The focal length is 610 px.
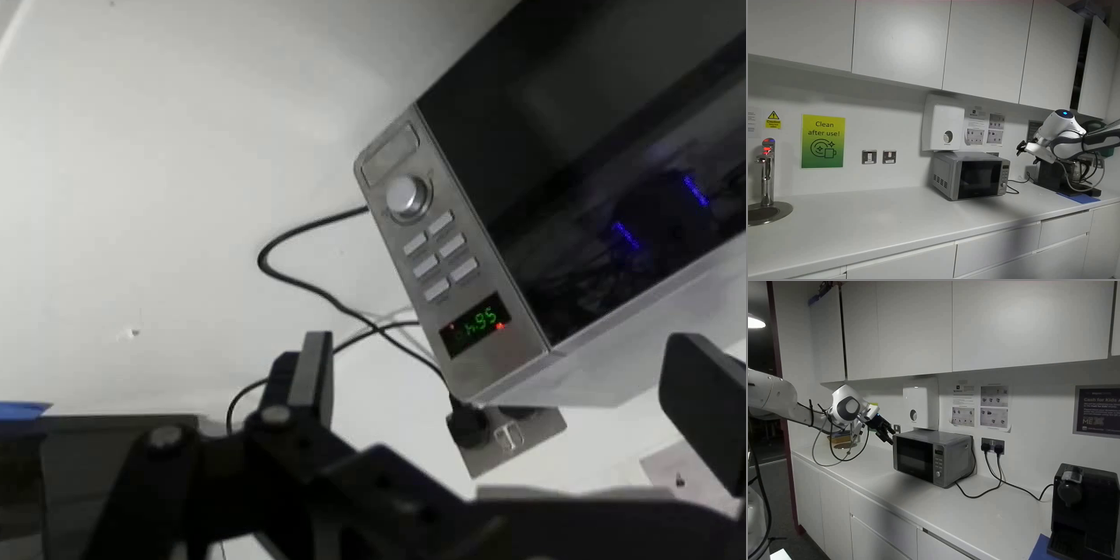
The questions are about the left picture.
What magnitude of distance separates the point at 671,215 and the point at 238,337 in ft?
1.80

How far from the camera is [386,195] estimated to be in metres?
0.49

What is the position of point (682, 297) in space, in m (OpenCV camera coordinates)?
(0.194, 0.011, 0.379)

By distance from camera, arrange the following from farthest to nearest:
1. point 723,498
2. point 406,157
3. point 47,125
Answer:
point 723,498 > point 406,157 > point 47,125

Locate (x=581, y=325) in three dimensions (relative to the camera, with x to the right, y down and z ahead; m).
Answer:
(0.129, 0.029, 0.376)

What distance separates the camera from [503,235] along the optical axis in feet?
1.39

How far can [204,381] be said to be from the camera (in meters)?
0.83

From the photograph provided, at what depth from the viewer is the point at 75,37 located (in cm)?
37.3

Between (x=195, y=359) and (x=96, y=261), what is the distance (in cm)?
25.1

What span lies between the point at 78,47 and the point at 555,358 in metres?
0.36

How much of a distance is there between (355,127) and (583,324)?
0.26 metres

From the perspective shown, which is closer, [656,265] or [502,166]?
[656,265]

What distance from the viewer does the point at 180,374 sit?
792mm

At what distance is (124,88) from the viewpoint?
1.356ft

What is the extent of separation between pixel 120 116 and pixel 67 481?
51.3 centimetres

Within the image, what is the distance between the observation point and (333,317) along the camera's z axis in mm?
800

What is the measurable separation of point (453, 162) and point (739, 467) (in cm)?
35.9

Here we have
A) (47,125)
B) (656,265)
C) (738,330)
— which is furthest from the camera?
(738,330)

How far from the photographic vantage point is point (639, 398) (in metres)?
0.64

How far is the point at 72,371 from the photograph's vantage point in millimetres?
696

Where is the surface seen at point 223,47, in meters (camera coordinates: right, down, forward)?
(-0.102, -0.159, 0.413)

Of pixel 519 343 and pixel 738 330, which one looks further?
pixel 738 330
